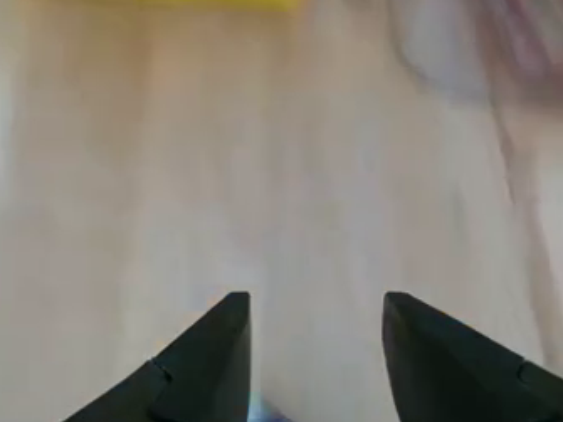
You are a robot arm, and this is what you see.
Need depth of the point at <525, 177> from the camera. ~8.5 inches.
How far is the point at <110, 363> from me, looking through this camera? ~6.3 inches.
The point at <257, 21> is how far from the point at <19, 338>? ~6.1 inches.
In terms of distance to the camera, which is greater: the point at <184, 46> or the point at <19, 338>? The point at <184, 46>.
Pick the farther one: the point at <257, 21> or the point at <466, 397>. The point at <257, 21>.
